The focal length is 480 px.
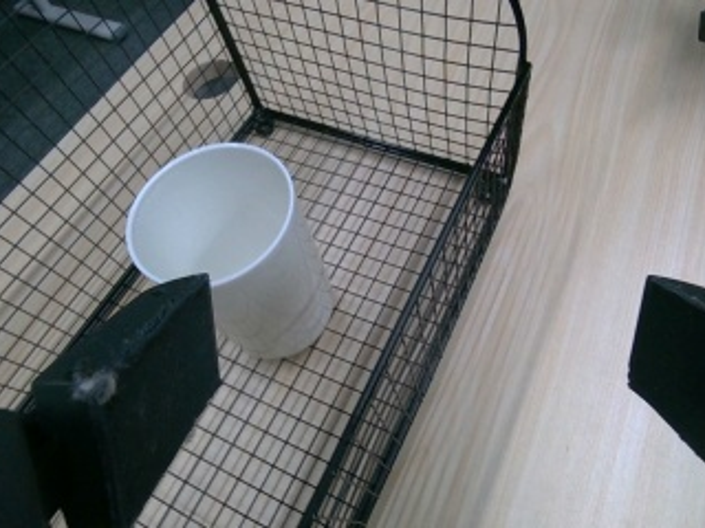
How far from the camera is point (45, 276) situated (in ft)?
1.12

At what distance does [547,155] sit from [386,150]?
112 millimetres

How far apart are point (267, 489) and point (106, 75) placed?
155.5 cm

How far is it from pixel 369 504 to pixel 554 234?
7.51 inches

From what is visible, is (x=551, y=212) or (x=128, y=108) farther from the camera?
(x=128, y=108)

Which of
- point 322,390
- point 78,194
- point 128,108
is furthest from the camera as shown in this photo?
point 128,108

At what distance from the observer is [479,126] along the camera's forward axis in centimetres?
34.7

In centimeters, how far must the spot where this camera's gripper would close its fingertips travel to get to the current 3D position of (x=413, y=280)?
18.0

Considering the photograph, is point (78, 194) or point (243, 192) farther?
point (78, 194)

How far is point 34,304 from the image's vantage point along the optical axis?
1.089 feet

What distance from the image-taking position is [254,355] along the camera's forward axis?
10.56 inches

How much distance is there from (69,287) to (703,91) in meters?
0.47

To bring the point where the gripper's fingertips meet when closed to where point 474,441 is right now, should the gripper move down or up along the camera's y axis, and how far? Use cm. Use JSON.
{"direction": "down", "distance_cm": 8.4}

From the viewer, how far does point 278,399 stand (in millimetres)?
268

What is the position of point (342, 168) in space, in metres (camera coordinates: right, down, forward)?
(-0.006, -0.069, 0.346)

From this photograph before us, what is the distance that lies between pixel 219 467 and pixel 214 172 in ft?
0.50

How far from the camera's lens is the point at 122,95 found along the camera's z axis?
43.1 cm

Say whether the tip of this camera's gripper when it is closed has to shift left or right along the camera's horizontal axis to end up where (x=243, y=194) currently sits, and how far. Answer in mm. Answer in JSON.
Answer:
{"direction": "left", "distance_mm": 71}

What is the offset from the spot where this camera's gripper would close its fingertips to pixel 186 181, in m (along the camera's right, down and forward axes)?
(-0.093, -0.046, 0.113)

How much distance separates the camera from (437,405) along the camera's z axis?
0.26 metres

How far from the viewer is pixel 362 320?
0.933ft

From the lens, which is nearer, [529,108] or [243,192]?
[243,192]

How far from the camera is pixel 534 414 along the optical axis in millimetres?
244

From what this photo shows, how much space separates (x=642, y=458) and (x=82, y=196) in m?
0.40

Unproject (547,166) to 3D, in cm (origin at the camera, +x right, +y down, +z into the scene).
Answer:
(13.4, -6.7, 31.9)

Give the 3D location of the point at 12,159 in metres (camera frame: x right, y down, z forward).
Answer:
(-0.905, -0.279, 1.324)

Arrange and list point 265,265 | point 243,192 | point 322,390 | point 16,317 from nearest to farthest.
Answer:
point 265,265 < point 243,192 < point 322,390 < point 16,317
